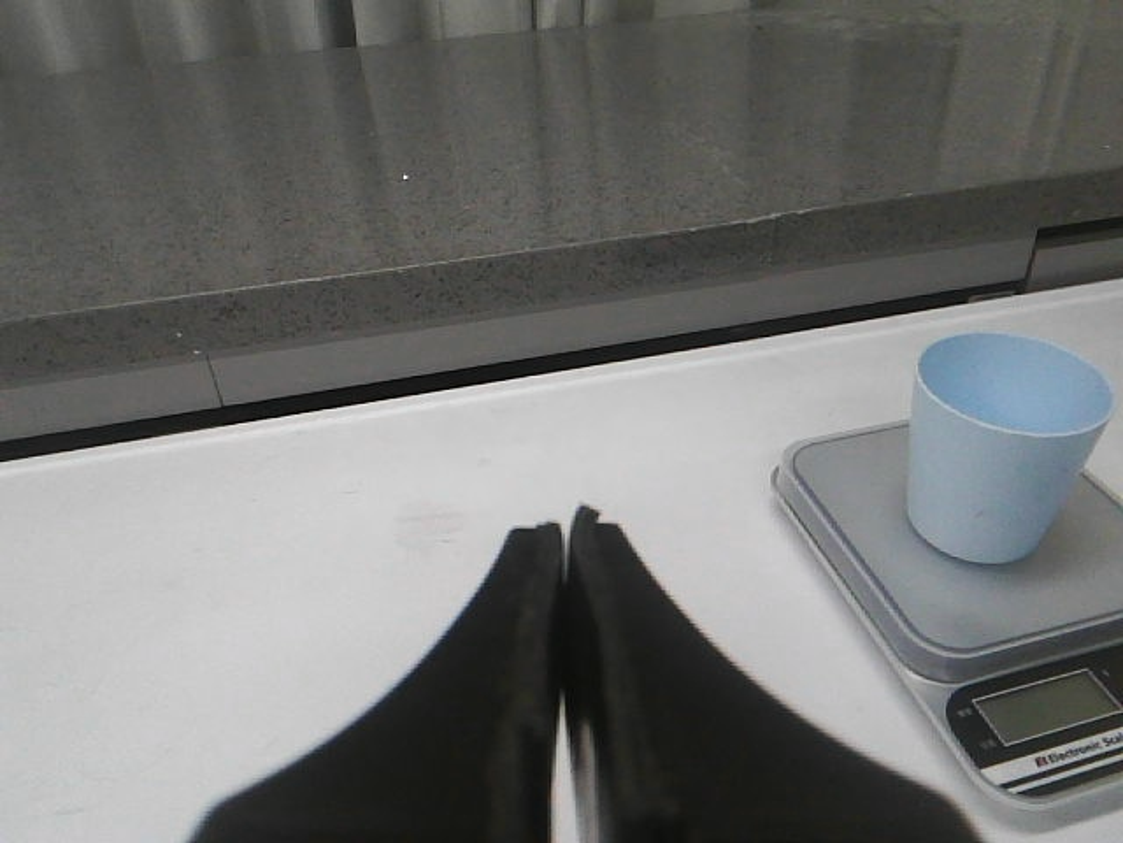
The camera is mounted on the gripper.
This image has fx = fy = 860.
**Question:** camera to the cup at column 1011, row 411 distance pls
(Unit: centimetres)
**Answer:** 39.2 centimetres

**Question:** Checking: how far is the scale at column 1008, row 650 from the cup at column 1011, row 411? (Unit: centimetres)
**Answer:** 10.7 centimetres

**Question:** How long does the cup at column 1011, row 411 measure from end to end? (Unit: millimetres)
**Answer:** 100 millimetres

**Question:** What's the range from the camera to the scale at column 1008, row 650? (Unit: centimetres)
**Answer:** 34.8 centimetres

